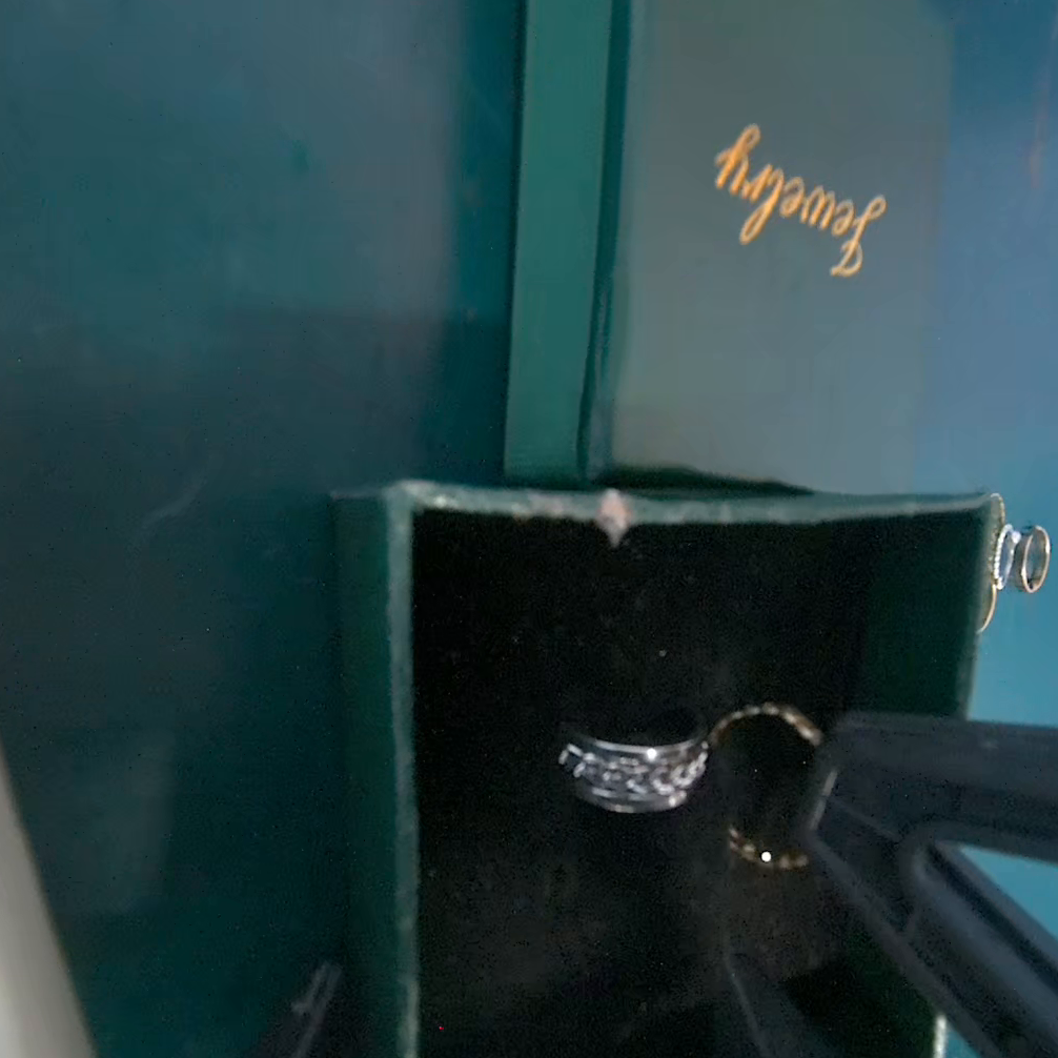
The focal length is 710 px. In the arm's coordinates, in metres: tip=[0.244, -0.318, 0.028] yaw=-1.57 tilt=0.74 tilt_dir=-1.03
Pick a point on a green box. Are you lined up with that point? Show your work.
Green box: pixel (730, 25)
Spot straight below the gripper: (495, 923)
Error right in the image: about 0.024 m
Error up in the image: about 0.113 m
Image right, in the arm's axes = (cos(yaw), sin(yaw)) = (cos(-1.57), sin(-1.57)) = (0.001, -1.000)
Image up, in the arm's axes = (-sin(yaw), cos(yaw)) = (1.000, 0.001)
Move = error right * image right + error up * image up = 0.024 * (0.001, -1.000) + 0.113 * (1.000, 0.001) = (0.113, -0.024) m
New position = tip + move = (0.244, -0.318) + (0.113, -0.024) = (0.357, -0.342) m
Length of the move = sqrt(0.113^2 + (-0.024)^2) = 0.116 m
Lined up (within 0.02 m)? 0.116 >= 0.02, so no
